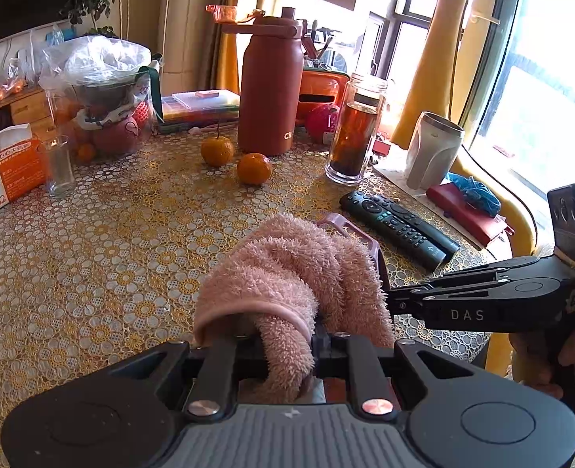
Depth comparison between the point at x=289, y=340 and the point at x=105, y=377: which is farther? Of the two, the point at x=289, y=340 and the point at x=105, y=377, the farther is the point at x=289, y=340.
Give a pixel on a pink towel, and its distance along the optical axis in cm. x=294, y=279, 12.7 cm
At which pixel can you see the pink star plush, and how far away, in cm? I can't answer that: there isn't a pink star plush in the photo.
